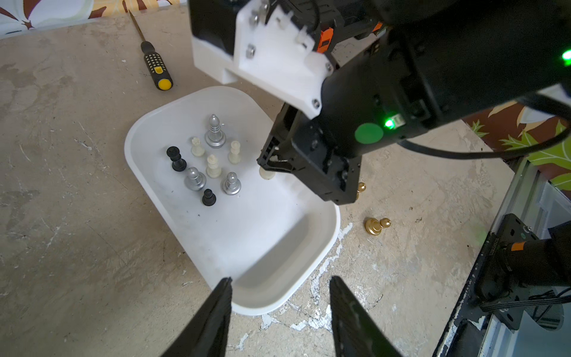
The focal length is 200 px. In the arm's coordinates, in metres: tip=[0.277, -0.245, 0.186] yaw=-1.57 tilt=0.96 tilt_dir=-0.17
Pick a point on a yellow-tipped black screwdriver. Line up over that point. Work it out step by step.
Yellow-tipped black screwdriver: pixel (156, 66)
Where the gripper would land: (250, 285)
Error right in the picture ≈ -0.164 m
Error up in the picture ≈ 0.280 m
Picture right, in the arm's axes = (cos(yaw), sin(yaw)) = (cos(-1.57), sin(-1.57)) = (0.001, -1.000)
Picture up, in the arm's axes = (-sin(yaw), cos(yaw)) = (1.000, 0.001)
Move = error right × picture right + error up × picture up = -0.164 × (0.001, -1.000) + 0.280 × (1.000, 0.001) = (0.280, 0.164) m
Goal = tip + move = (0.277, -0.245) + (0.280, 0.164) = (0.557, -0.081) m
Distance to move = √(0.280² + 0.164²) = 0.324 m
Lined up before moving (within 0.02 m)? 0.324 ≥ 0.02, so no
